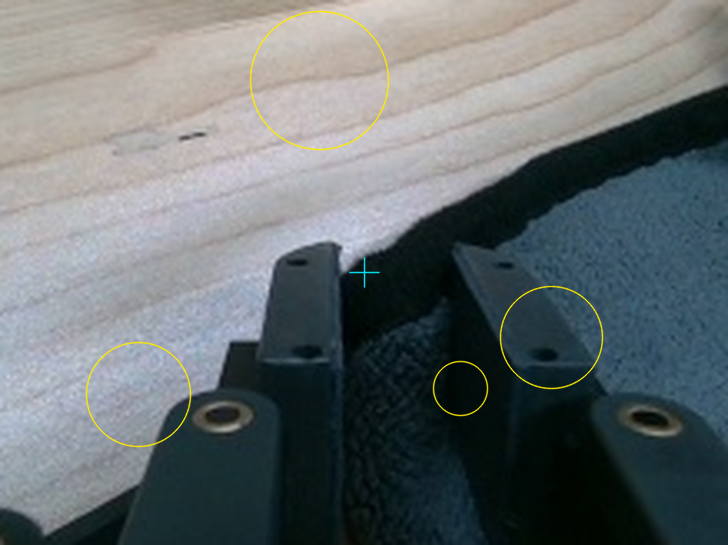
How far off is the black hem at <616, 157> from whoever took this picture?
15.0 cm
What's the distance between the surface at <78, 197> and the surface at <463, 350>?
6.6 cm
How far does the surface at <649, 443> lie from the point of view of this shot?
6.6 cm
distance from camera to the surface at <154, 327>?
10.7 cm
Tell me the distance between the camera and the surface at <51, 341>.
10.0 cm
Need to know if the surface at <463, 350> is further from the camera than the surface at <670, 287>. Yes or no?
no
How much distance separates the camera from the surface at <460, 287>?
9.5 cm
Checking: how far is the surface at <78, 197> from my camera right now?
11.3 cm
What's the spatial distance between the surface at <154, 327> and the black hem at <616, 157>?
9.9 cm
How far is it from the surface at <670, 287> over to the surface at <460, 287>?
5.7 cm
